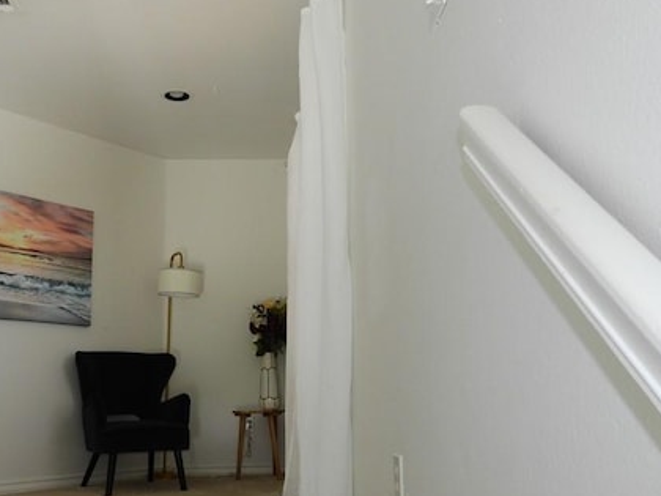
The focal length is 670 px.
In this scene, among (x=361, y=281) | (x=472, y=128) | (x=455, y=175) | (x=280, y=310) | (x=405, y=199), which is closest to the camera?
(x=472, y=128)

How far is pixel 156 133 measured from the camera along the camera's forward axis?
4.57 meters

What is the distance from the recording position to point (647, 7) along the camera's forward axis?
0.71 meters

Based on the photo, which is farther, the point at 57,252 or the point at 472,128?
the point at 57,252

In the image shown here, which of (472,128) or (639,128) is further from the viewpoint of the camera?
(472,128)

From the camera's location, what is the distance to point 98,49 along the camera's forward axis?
3.48 m

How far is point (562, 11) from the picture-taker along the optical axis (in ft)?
2.88

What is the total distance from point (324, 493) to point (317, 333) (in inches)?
21.8

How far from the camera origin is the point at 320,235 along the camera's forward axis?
7.89 ft

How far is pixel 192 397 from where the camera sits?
4.74 metres

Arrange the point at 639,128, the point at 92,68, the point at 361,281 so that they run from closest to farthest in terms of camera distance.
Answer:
the point at 639,128 → the point at 361,281 → the point at 92,68

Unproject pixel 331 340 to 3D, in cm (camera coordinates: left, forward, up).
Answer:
(0, 224, -31)

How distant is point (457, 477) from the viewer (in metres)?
1.19

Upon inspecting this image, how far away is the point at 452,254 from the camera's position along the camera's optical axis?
125 centimetres

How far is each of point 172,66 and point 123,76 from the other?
1.02 ft

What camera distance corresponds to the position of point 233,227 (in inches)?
200

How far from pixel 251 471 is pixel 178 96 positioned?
8.57ft

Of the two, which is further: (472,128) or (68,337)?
(68,337)

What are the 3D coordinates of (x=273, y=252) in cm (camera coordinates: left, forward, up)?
(44, 509, -4)

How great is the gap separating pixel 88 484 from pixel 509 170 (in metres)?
4.04

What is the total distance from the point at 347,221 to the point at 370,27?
0.64 m

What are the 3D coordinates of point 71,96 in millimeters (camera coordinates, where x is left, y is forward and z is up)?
(1566, 3966, 914)

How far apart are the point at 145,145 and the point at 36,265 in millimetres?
1221
